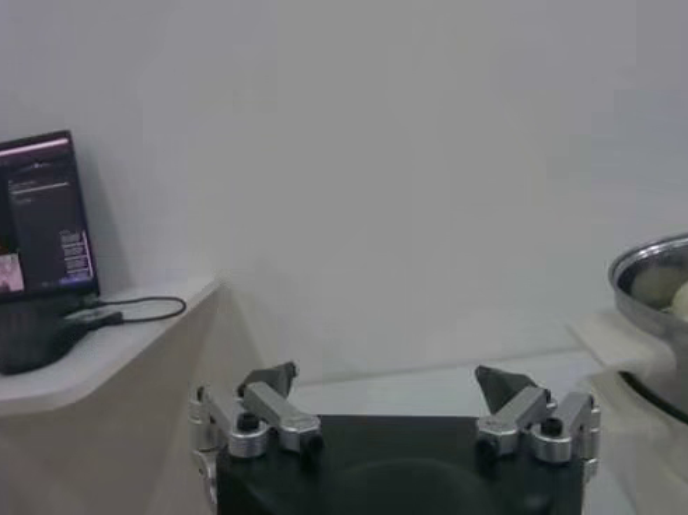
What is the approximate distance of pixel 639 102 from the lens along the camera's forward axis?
24.40 inches

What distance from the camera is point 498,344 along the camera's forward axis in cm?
71.1

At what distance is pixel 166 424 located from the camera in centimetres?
82.3

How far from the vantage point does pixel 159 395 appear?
810 millimetres

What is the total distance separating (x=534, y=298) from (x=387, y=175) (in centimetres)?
29.3

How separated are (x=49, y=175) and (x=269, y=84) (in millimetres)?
354

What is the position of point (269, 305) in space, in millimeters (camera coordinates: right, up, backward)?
(-117, -77, -745)

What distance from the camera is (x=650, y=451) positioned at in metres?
0.342

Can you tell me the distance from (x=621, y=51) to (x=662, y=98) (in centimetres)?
8.8

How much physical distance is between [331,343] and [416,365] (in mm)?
142

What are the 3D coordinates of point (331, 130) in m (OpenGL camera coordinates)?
(-0.017, 0.185, -0.676)

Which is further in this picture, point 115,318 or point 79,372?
point 115,318

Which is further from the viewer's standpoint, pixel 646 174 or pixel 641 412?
pixel 646 174

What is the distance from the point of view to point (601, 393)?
37.6 centimetres

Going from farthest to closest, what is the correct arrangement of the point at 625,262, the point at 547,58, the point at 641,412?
the point at 547,58 → the point at 625,262 → the point at 641,412

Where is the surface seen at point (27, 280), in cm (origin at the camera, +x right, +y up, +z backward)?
(-48.2, -3.5, -72.4)

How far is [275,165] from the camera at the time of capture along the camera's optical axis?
696mm

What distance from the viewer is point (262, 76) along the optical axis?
0.672m

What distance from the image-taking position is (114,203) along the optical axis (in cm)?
74.0

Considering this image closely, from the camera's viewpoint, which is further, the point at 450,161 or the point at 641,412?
the point at 450,161

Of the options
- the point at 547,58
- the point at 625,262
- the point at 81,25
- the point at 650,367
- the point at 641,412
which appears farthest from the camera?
the point at 81,25

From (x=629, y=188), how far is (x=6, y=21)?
94.5 centimetres

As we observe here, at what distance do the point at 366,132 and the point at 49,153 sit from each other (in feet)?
1.534
